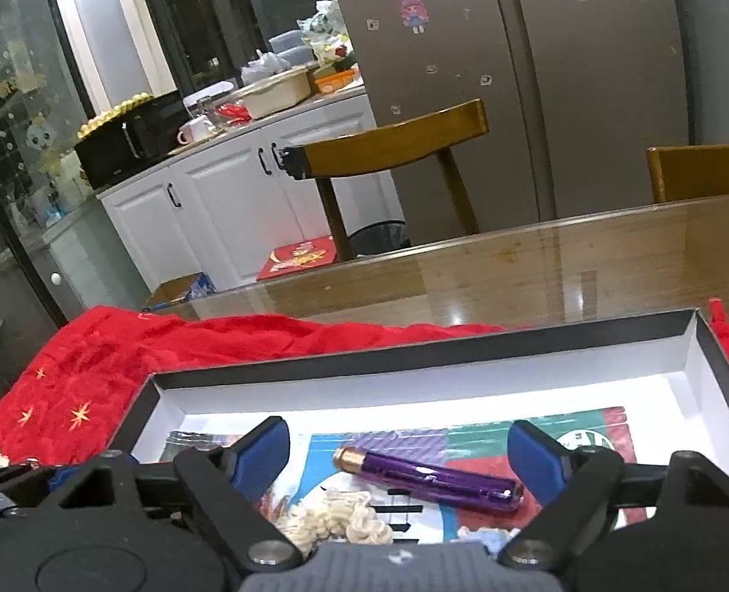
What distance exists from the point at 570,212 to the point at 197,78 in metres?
1.861

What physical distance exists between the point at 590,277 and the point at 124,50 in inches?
94.38

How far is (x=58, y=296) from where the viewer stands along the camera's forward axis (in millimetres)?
1668

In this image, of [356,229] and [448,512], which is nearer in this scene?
[448,512]

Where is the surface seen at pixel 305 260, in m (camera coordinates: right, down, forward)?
(-0.225, -0.133, 1.669)

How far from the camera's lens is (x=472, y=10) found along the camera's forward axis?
0.950 metres

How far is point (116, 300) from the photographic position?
2.056 m

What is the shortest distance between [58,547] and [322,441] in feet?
0.606

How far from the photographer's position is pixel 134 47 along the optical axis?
176.6 cm

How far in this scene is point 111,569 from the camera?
4.6cm

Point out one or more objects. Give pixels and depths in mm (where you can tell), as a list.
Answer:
- purple tube [437,478]: 175 mm
- glass-topped table [526,262]

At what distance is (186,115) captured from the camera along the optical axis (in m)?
1.861

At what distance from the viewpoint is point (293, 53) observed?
1.637 m

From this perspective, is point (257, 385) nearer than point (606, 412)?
No

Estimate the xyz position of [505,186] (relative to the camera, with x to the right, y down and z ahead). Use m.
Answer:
(0.401, -0.321, 1.211)

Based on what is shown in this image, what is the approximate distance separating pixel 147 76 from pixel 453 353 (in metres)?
2.291

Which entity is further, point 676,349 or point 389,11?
point 389,11

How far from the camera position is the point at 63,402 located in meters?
0.370
